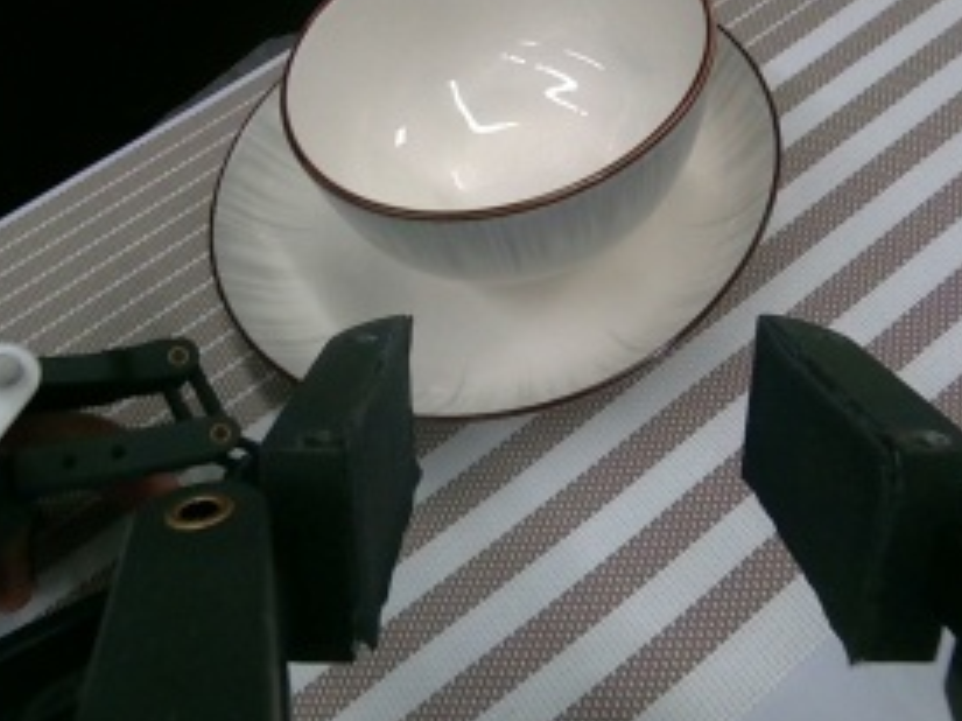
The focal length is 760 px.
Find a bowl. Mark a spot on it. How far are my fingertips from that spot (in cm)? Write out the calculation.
Where the fingertips would meet: at (579, 373), depth ~ 11.2 cm
Bowl: at (498, 71), depth ~ 23.8 cm
Forward = object depth - fingertip depth = 23.8 - 11.2 = 12.6 cm
Right of the fingertips ~ -1.5 cm
Down from the fingertips ~ -8.7 cm
Distance = sqrt(forward**2 + right**2 + down**2) = sqrt(12.6**2 + (-1.5)**2 + (-8.7)**2) = 15.4 cm
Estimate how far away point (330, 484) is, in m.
0.07
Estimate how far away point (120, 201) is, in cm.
30.4
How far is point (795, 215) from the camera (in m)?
0.24
